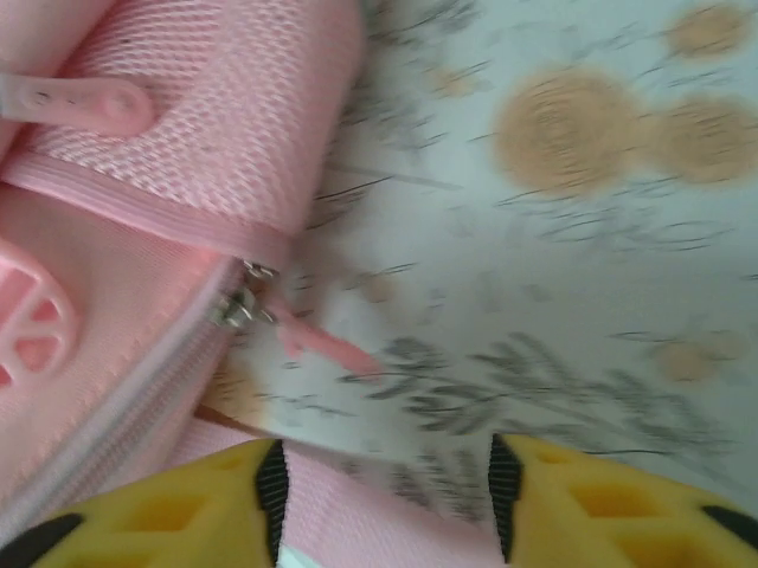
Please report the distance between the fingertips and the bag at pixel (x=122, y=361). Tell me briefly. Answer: I'd put it at 6.7 cm.
